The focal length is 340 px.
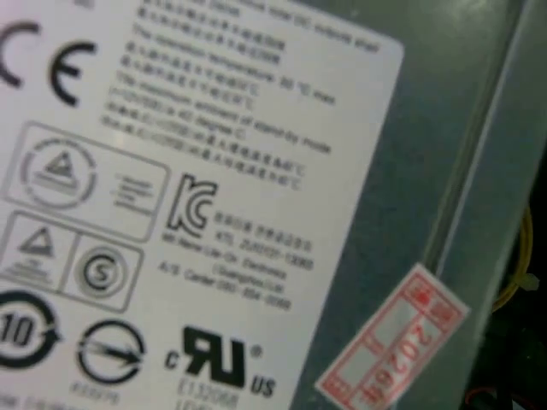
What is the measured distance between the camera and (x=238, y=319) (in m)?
0.030

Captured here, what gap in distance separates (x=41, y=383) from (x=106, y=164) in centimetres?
2.0

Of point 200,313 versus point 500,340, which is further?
point 500,340

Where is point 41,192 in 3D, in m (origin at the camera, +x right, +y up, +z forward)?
(-0.020, 0.001, 0.029)

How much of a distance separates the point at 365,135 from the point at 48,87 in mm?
28

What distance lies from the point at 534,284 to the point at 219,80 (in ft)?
0.409

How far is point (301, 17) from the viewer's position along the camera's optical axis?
0.098 ft

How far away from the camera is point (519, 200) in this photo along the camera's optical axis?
32mm

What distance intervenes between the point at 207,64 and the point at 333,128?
13mm

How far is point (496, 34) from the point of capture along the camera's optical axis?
0.103 feet

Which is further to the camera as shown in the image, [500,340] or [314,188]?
[500,340]

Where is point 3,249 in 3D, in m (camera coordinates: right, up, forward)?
(-0.023, -0.004, 0.029)

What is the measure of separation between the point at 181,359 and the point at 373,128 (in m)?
0.027

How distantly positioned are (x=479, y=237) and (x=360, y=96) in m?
0.018

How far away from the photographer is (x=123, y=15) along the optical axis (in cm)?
2.9

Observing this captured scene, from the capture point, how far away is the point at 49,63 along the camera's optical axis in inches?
1.13

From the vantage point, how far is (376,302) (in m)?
0.031

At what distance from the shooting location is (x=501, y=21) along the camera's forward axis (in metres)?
0.031

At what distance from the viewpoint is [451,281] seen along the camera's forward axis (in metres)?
0.032

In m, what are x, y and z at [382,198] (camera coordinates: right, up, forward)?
(0.010, 0.001, 0.031)

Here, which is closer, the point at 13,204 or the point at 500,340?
the point at 13,204
